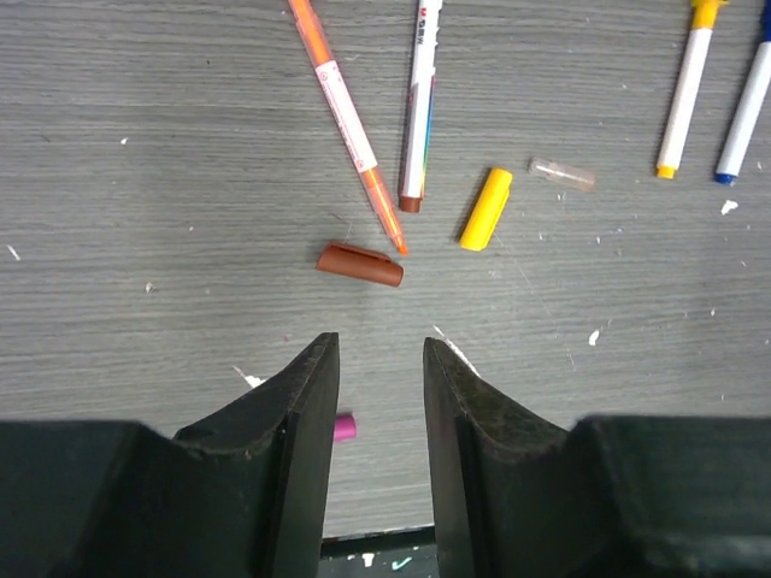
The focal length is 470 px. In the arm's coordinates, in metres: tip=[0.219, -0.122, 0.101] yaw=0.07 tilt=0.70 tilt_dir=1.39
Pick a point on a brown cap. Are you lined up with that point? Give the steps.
Brown cap: at (343, 259)
Spot straight below the gripper: (343, 287)
Gap right in the image ≈ -0.001 m
Gap up in the image ≈ 0.016 m
Image right, in the arm's axes = (cos(yaw), sin(yaw)) = (cos(0.07), sin(0.07)) = (0.998, 0.070)
Image up, in the arm's axes = (-sin(yaw), cos(yaw)) = (-0.070, 0.998)
Move = gap right · image right + gap up · image up = -0.001 · (0.998, 0.070) + 0.016 · (-0.070, 0.998) = (-0.002, 0.016) m
Target = tip + move = (0.219, -0.122) + (-0.002, 0.016) = (0.217, -0.106) m
Distance to move = √((-0.002)² + 0.016²) = 0.016 m
Lined up (within 0.02 m)? 0.016 < 0.02, so yes
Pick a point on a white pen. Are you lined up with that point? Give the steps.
White pen: at (422, 83)
Spot straight below the gripper: (343, 287)
Gap right in the image ≈ 0.035 m
Gap up in the image ≈ 0.095 m
Image right, in the arm's axes = (cos(yaw), sin(yaw)) = (cos(0.07), sin(0.07)) = (0.998, 0.070)
Image up, in the arm's axes = (-sin(yaw), cos(yaw)) = (-0.070, 0.998)
Move = gap right · image right + gap up · image up = 0.035 · (0.998, 0.070) + 0.095 · (-0.070, 0.998) = (0.028, 0.097) m
Target = tip + move = (0.219, -0.122) + (0.028, 0.097) = (0.247, -0.025) m
Distance to move = √(0.028² + 0.097²) = 0.101 m
Lined up (within 0.02 m)? 0.101 ≥ 0.02, so no
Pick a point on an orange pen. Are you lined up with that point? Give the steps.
Orange pen: at (309, 24)
Spot straight below the gripper: (343, 287)
Gap right in the image ≈ -0.015 m
Gap up in the image ≈ 0.117 m
Image right, in the arm's axes = (cos(yaw), sin(yaw)) = (cos(0.07), sin(0.07)) = (0.998, 0.070)
Image up, in the arm's axes = (-sin(yaw), cos(yaw)) = (-0.070, 0.998)
Move = gap right · image right + gap up · image up = -0.015 · (0.998, 0.070) + 0.117 · (-0.070, 0.998) = (-0.023, 0.116) m
Target = tip + move = (0.219, -0.122) + (-0.023, 0.116) = (0.196, -0.006) m
Distance to move = √((-0.023)² + 0.116²) = 0.118 m
Lined up (within 0.02 m)? 0.118 ≥ 0.02, so no
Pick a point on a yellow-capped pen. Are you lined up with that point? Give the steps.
Yellow-capped pen: at (689, 63)
Spot straight below the gripper: (343, 287)
Gap right in the image ≈ 0.174 m
Gap up in the image ≈ 0.112 m
Image right, in the arm's axes = (cos(yaw), sin(yaw)) = (cos(0.07), sin(0.07)) = (0.998, 0.070)
Image up, in the arm's axes = (-sin(yaw), cos(yaw)) = (-0.070, 0.998)
Move = gap right · image right + gap up · image up = 0.174 · (0.998, 0.070) + 0.112 · (-0.070, 0.998) = (0.166, 0.124) m
Target = tip + move = (0.219, -0.122) + (0.166, 0.124) = (0.385, 0.002) m
Distance to move = √(0.166² + 0.124²) = 0.207 m
Lined up (within 0.02 m)? 0.207 ≥ 0.02, so no
